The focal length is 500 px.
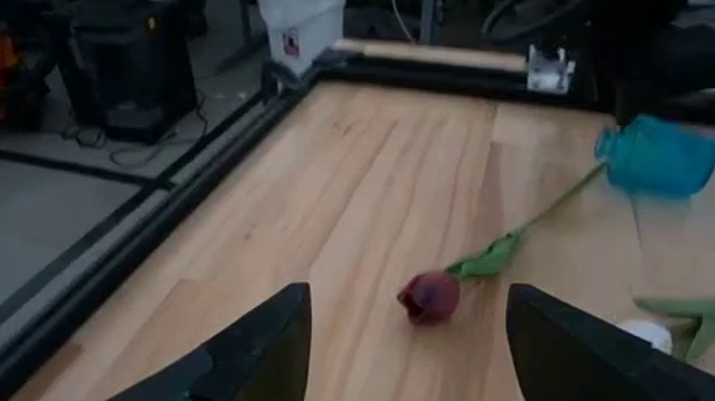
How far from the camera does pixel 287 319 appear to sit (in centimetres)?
8.4

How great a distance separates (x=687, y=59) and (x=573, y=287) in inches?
6.78

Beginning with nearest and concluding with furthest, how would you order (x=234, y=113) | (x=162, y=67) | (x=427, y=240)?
(x=427, y=240), (x=162, y=67), (x=234, y=113)

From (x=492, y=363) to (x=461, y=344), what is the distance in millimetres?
23

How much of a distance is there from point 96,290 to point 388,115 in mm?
385

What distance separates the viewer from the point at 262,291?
0.37m

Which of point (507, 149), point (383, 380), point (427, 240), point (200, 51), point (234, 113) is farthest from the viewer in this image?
point (200, 51)

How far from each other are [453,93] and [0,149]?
2303mm

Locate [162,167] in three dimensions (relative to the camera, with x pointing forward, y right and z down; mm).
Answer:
(2111, -809, -134)

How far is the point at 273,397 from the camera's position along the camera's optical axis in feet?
0.25

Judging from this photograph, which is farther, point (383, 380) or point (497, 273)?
point (497, 273)

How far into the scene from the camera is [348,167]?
0.52 meters

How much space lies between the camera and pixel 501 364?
317mm

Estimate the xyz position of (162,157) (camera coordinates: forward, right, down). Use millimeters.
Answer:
(2182, -836, -185)

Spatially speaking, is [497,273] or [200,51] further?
[200,51]

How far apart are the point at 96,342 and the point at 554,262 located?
0.34m

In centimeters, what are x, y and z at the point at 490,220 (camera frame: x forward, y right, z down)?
(44.4, 11.9, 1.8)

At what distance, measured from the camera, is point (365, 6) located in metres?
3.35

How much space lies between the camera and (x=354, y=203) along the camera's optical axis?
1.535ft

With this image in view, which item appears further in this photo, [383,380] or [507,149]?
[507,149]

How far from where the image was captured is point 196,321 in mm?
352

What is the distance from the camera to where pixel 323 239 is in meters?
0.42

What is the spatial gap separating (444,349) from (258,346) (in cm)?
27.5
